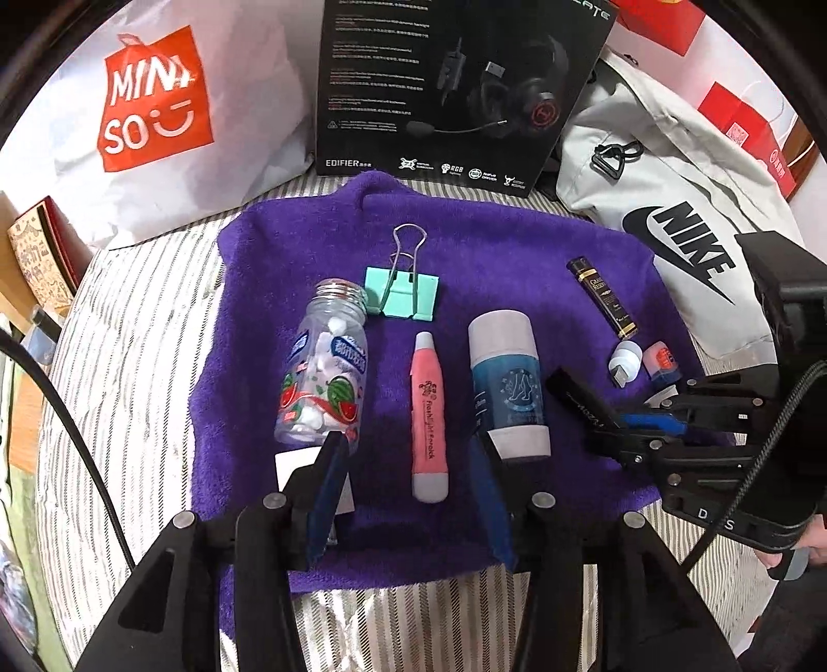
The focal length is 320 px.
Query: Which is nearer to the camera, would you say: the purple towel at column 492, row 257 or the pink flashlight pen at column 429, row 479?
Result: pink flashlight pen
